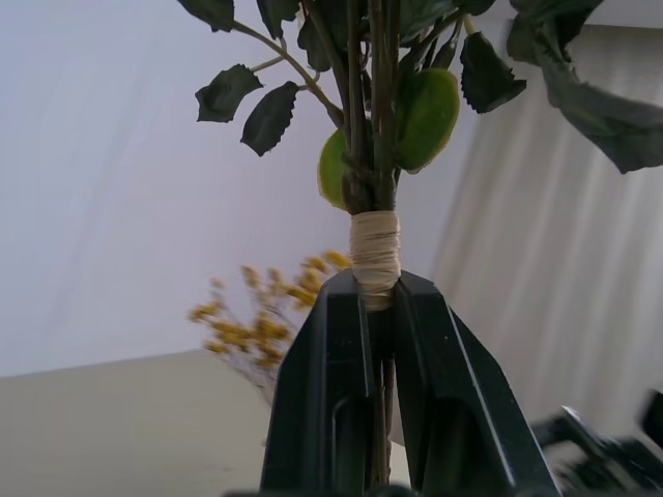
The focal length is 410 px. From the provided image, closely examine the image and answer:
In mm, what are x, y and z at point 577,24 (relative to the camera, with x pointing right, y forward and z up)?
(55, 88, 51)

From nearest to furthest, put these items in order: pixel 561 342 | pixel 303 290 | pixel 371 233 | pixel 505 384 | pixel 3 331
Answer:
1. pixel 505 384
2. pixel 371 233
3. pixel 303 290
4. pixel 3 331
5. pixel 561 342

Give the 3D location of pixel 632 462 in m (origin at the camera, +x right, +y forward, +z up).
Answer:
(0.179, 0.238, -0.125)

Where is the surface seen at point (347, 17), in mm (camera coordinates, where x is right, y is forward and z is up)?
(4, 91, 53)

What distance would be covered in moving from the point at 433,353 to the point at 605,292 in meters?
1.406

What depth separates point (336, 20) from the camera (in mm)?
93

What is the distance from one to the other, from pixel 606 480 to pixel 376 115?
0.908 feet

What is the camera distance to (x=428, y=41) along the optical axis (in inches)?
3.70

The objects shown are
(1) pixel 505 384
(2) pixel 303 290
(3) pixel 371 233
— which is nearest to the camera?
(1) pixel 505 384

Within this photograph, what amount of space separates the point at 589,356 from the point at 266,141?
1356 mm

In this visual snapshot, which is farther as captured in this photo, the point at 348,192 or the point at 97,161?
the point at 97,161

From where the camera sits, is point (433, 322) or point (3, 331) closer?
point (433, 322)

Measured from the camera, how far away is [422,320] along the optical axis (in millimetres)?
72

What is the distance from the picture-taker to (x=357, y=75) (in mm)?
92

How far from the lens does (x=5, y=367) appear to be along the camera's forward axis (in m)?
0.543

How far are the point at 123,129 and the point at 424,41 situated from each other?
0.641 metres

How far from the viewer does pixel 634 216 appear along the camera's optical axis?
48.10 inches

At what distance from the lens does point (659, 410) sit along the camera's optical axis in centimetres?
23.2

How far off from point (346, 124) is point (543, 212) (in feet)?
4.546

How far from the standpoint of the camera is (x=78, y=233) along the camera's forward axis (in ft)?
1.948

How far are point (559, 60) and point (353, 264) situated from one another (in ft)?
0.219

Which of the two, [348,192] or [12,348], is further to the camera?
[12,348]

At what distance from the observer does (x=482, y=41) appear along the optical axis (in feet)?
0.341
